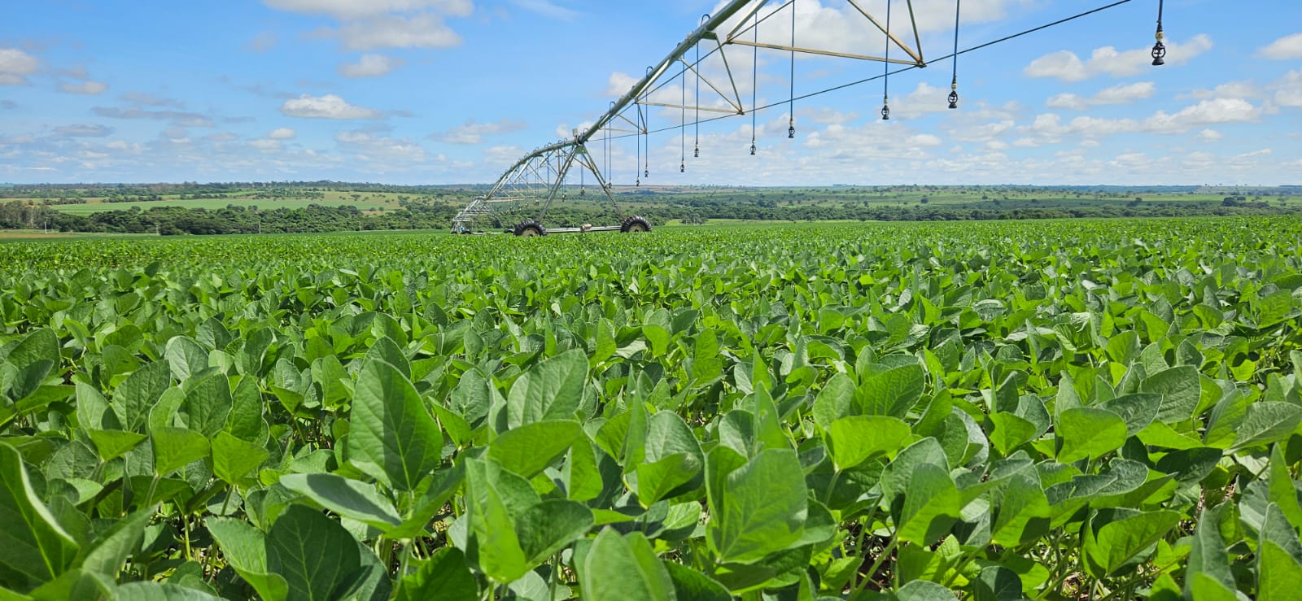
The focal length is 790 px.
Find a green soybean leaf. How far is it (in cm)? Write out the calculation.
Location: (392, 429)
Endpoints: (370, 360), (410, 490)
Apparent size = sqrt((410 - 370)^2 + (490 - 360)^2) = 136 px
Actual size: about 10.0 cm
Depth = focal length * actual size / apparent size = 790 * 10.0 / 136 = 58.1 cm
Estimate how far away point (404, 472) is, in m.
0.587
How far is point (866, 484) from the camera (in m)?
0.612
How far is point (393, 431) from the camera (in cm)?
58.4
